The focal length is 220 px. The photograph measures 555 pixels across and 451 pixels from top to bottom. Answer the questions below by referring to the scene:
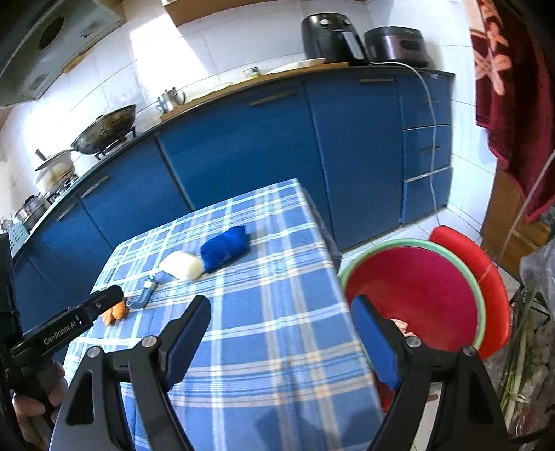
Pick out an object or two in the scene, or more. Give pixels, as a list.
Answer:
- dark red towel (509, 83)
- red lid (492, 278)

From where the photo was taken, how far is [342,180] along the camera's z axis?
2.525 ft

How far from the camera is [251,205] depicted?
1.457 feet

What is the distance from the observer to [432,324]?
0.32 meters

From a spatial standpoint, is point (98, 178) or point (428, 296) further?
point (98, 178)

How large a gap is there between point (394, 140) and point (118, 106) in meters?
1.33

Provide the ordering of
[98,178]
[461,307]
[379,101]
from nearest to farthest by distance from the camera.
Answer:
[461,307]
[98,178]
[379,101]

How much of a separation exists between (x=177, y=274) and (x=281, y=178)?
49.4 centimetres

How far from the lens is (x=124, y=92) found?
0.76 metres

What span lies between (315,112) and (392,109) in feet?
1.08

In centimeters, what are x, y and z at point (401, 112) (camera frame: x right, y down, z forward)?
(48.2, -45.1, 66.5)

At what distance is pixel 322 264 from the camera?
0.880 ft

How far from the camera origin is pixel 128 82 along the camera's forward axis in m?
0.73

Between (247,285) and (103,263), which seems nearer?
(247,285)

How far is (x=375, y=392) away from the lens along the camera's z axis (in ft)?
0.44

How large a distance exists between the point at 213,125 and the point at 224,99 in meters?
0.09

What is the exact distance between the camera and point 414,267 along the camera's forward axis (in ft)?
1.10

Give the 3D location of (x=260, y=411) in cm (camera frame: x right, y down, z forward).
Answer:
(-1.7, 16.9, 14.4)
